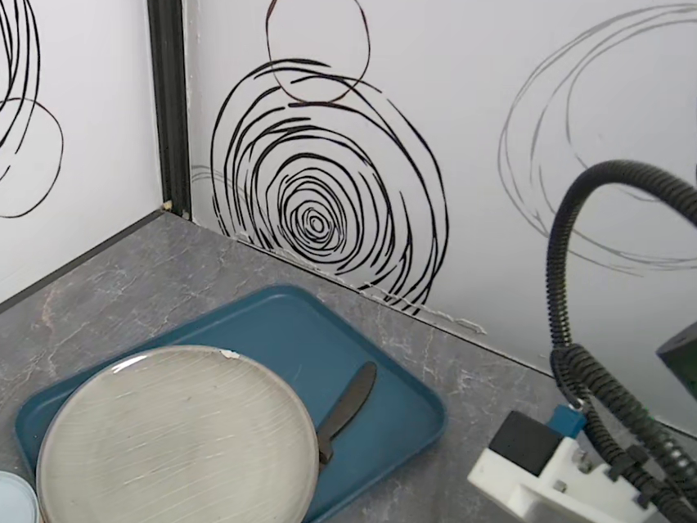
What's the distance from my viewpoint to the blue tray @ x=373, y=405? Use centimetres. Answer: 47 centimetres.
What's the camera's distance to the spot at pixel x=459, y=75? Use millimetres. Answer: 530 millimetres.
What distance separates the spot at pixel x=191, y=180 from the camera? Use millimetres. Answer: 733 millimetres.
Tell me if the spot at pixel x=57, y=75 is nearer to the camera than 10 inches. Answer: No.
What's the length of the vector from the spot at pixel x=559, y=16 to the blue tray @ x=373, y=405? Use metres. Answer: 0.32 metres.
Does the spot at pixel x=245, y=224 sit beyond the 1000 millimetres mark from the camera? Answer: No.
